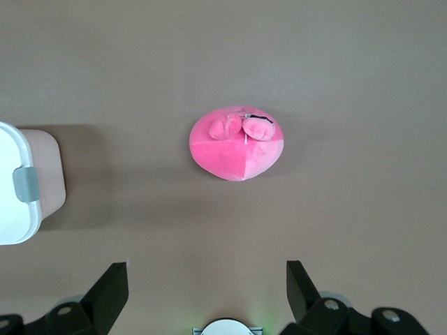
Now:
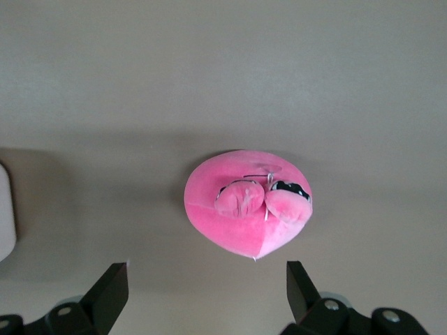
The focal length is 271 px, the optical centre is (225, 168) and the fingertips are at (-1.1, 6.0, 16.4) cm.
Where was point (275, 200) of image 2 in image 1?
[248, 124]
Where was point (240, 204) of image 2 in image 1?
[224, 126]
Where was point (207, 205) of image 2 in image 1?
[205, 140]
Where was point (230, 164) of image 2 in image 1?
[219, 112]
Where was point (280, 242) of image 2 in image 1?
[258, 162]
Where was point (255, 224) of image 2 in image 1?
[239, 147]
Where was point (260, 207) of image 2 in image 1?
[239, 131]
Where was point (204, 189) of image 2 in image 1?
[203, 127]
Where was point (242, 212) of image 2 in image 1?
[226, 131]
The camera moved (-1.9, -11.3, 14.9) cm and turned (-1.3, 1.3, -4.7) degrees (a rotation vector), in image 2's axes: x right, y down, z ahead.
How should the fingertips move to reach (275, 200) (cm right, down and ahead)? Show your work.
Match in image 1: (248, 124)
Lens distortion: small
Corrected for the turn = (248, 124) rotated by (1.3, -1.3, 4.7) degrees = (246, 120)
Disparity in y = 120 − 200 = -80 px
Pixels from centre = 120 − 168 = -48 px
Depth = (focal length × move down − pixels from centre × move ahead) / disparity = (271 × (-11.3) − (-48) × 14.9) / (-80) = (-3062.3 − (-715.2)) / (-80) = -2347.1 / (-80) = 29.3 cm
Right of the camera = (x − centre x) × depth / focal length = (275 − 225) × 29.3 / 271 = 5.4 cm
Down from the camera = (y − centre y) × depth / focal length = (200 − 168) × 29.3 / 271 = 3.5 cm
Offset = (right, down, depth) − fingertips = (5.4, 3.5, 29.3) − (-1.1, 6.0, 16.4) = (6.5, -2.5, 12.9) cm
Between the fingers? no
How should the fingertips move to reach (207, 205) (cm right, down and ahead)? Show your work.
Match in image 1: (205, 140)
Lens distortion: small
Corrected for the turn = (205, 140) rotated by (1.3, -1.3, 4.7) degrees = (201, 132)
Disparity in y = 132 − 205 = -73 px
Pixels from centre = 132 − 168 = -36 px
Depth = (focal length × move down − pixels from centre × move ahead) / disparity = (271 × (-11.3) − (-36) × 14.9) / (-73) = (-3062.3 − (-536.4)) / (-73) = -2525.9 / (-73) = 34.6 cm
Right of the camera = (x − centre x) × depth / focal length = (207 − 225) × 34.6 / 271 = -2.3 cm
Down from the camera = (y − centre y) × depth / focal length = (205 − 168) × 34.6 / 271 = 4.7 cm
Offset = (right, down, depth) − fingertips = (-2.3, 4.7, 34.6) − (-1.1, 6.0, 16.4) = (-1.2, -1.3, 18.2) cm
Between the fingers? no
